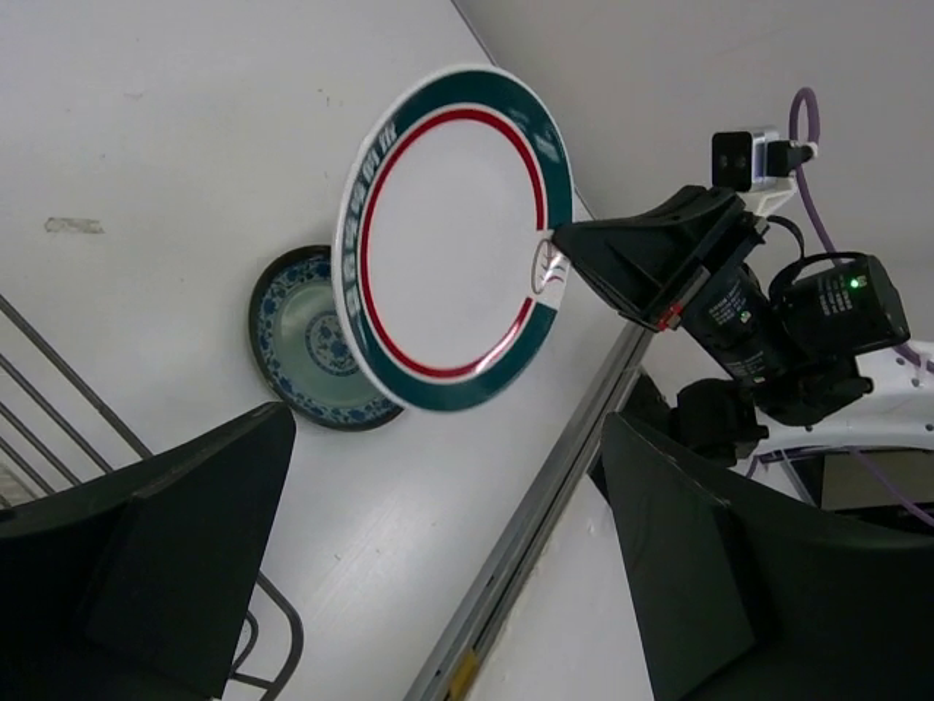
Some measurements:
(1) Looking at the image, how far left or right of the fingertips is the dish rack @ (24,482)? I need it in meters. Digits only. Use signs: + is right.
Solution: -0.230
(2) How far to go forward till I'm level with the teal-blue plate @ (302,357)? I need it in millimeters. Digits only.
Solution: 189
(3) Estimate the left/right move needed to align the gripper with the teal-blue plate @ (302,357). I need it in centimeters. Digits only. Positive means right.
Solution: -11.9
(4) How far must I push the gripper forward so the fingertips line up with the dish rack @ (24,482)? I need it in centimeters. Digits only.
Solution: 5.5
